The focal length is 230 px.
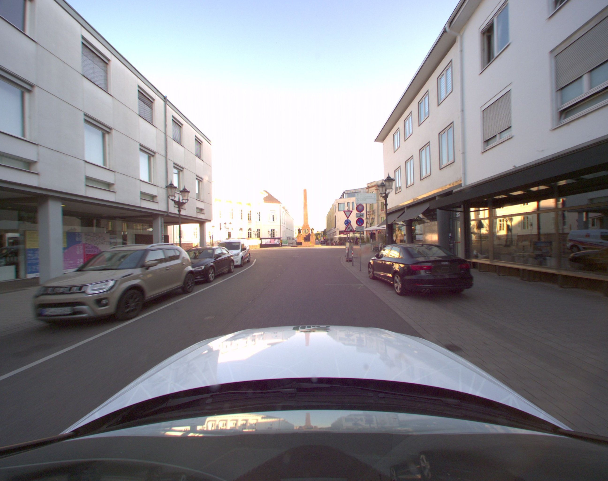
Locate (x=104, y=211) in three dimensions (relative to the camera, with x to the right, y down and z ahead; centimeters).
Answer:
(-1158, -157, 1294)

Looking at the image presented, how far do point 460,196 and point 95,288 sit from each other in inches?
431

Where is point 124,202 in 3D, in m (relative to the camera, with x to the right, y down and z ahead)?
(-9.90, -1.95, 12.25)

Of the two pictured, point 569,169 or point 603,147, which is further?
point 569,169

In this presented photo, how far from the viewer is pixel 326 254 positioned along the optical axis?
23847 mm

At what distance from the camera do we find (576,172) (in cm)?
503

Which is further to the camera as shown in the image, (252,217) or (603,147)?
(252,217)

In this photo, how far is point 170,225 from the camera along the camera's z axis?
2501 centimetres

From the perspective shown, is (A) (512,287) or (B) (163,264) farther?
(A) (512,287)

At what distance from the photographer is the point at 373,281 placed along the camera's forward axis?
8.29m

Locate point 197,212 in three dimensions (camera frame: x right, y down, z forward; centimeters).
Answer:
(-972, -230, 1994)

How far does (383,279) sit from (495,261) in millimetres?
5076

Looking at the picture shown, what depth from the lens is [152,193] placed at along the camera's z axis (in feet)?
47.4

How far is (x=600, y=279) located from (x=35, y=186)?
57.2ft

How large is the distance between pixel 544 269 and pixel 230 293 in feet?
31.1

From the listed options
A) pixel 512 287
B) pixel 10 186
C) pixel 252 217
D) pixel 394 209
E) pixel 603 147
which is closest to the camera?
pixel 603 147

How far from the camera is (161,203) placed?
601 inches

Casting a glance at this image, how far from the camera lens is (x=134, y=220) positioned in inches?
692

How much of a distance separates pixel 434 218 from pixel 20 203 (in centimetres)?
2037

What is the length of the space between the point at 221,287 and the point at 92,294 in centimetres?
392

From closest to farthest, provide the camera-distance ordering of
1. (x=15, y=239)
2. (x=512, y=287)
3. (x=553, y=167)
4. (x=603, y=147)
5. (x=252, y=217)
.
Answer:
(x=603, y=147) < (x=553, y=167) < (x=512, y=287) < (x=15, y=239) < (x=252, y=217)

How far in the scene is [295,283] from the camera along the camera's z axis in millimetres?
8217

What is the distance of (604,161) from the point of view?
4295 mm
